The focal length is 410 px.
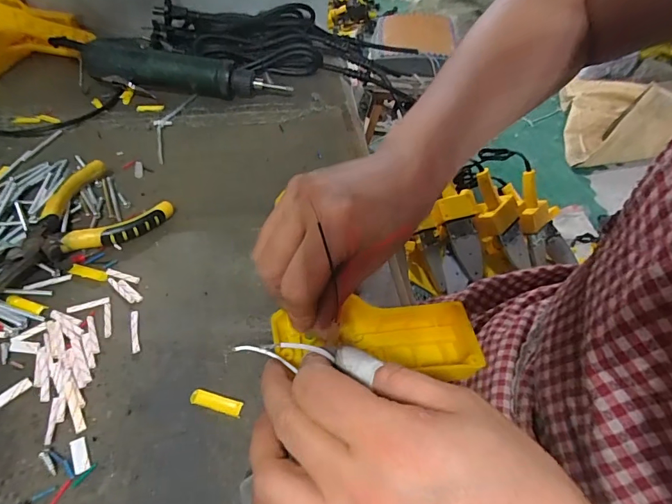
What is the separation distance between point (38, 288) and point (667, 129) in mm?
2078

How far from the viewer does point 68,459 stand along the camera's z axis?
0.205 meters

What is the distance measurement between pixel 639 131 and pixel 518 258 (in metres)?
0.988

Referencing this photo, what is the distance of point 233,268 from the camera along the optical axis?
29.9 cm

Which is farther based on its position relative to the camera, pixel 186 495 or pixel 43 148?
pixel 43 148

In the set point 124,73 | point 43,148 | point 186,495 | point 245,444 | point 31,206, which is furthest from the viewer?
point 124,73

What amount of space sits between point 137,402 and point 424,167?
0.696 ft

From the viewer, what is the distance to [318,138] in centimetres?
43.4

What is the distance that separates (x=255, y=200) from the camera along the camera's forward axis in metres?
0.357

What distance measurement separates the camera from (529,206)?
111.8 centimetres

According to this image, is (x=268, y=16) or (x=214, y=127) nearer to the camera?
(x=214, y=127)

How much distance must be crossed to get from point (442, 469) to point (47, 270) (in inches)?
11.61

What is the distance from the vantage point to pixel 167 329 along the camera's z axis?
0.262 metres

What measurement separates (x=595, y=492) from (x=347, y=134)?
0.359 metres

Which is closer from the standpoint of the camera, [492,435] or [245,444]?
[492,435]

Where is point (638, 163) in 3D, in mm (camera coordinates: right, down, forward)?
(1157, -341, 1723)

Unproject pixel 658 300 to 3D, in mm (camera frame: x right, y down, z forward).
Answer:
(132, 20, 185)

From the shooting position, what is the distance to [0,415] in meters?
0.217

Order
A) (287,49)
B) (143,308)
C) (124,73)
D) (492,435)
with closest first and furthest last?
1. (492,435)
2. (143,308)
3. (124,73)
4. (287,49)

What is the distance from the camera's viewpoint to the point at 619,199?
1645 millimetres

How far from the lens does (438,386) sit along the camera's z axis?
0.173m

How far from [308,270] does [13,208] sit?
0.982ft

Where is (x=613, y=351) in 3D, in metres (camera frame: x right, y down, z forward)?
(0.127, 0.046, 0.205)
